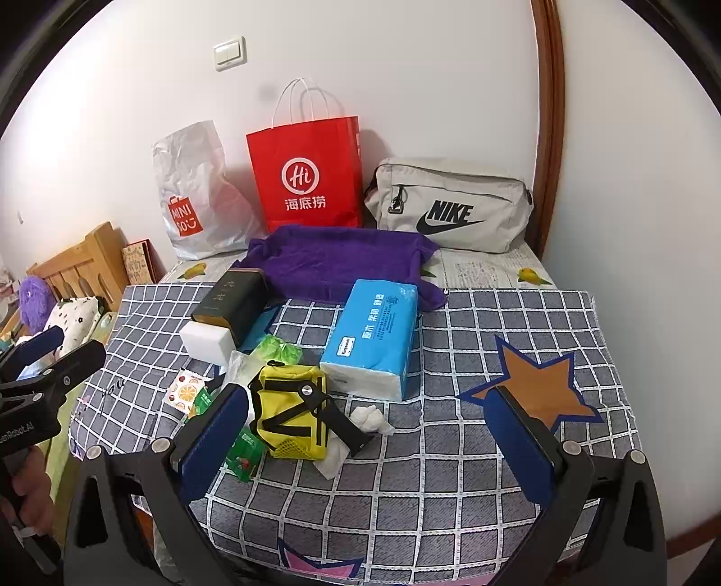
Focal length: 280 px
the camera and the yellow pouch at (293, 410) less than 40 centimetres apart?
Yes

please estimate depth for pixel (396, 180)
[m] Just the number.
0.542

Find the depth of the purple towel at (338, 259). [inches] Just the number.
21.5

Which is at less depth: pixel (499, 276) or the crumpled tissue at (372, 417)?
crumpled tissue at (372, 417)

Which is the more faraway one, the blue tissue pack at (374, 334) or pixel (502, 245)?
pixel (502, 245)

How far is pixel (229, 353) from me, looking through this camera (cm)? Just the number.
34.6

